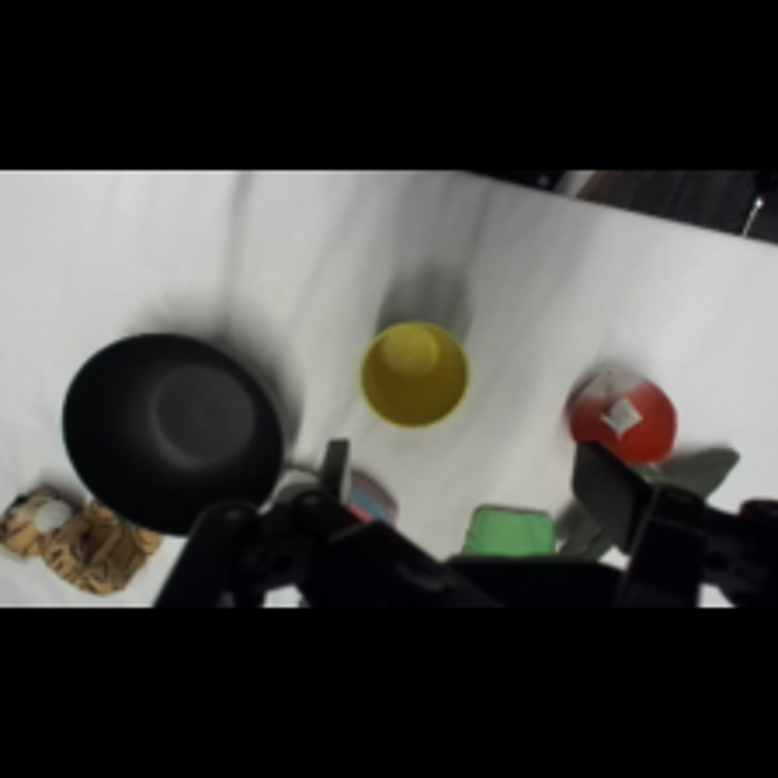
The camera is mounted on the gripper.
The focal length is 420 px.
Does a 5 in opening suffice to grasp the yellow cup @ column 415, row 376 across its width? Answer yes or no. Yes.
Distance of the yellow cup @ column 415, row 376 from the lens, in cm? 37.7 cm.
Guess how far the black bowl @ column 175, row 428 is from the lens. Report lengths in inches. 15.5 in.
